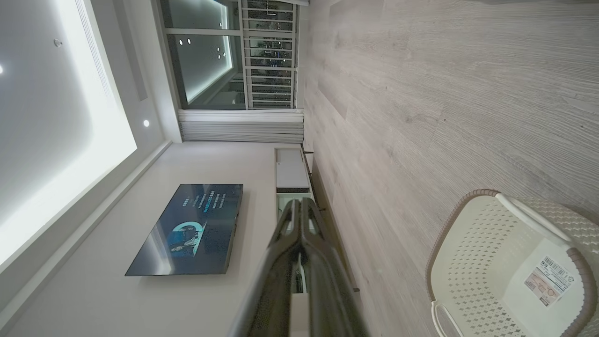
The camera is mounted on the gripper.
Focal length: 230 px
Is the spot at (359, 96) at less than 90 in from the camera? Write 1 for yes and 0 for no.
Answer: 1
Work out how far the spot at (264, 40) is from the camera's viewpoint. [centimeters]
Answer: 392.7 cm.
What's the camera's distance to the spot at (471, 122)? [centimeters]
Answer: 58.5 cm.
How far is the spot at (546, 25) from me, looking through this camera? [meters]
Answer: 0.396 m.
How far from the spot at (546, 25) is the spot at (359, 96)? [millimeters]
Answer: 1014 mm.
